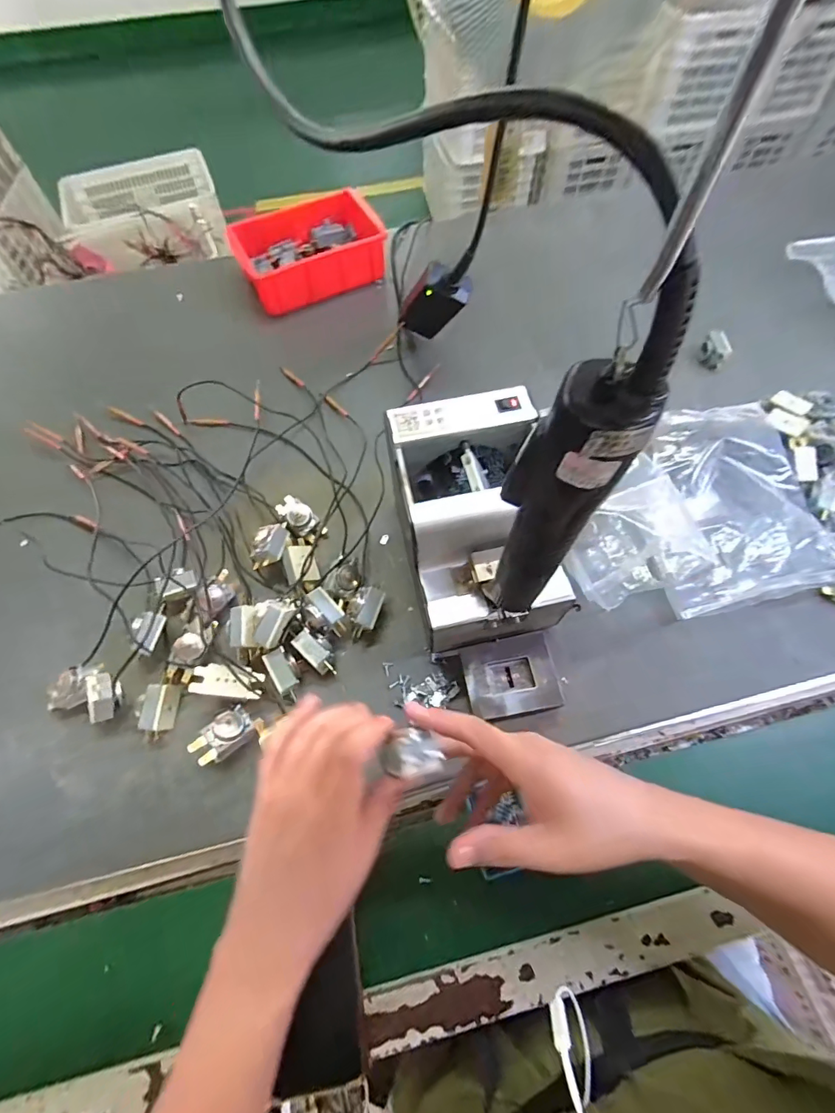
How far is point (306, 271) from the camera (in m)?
0.630
